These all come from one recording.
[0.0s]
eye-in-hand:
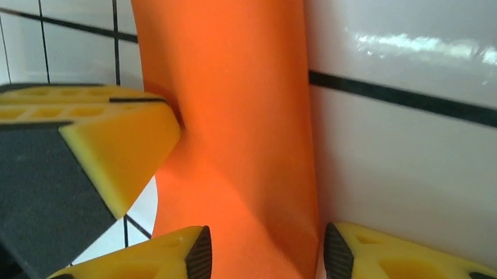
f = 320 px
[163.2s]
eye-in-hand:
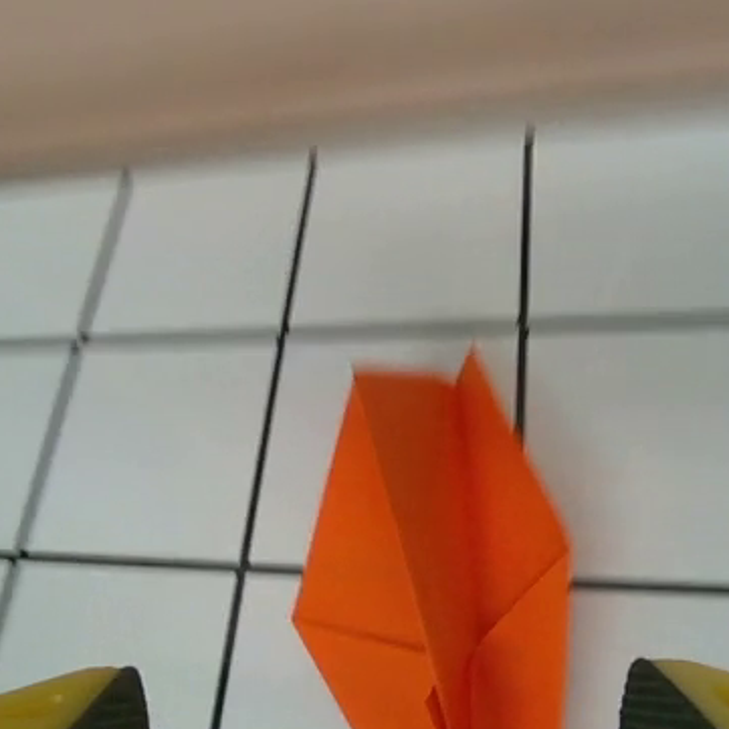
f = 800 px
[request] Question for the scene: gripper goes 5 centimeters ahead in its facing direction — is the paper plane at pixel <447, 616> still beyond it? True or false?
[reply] true
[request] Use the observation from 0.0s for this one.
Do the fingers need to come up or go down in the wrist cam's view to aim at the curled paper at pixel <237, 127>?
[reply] up
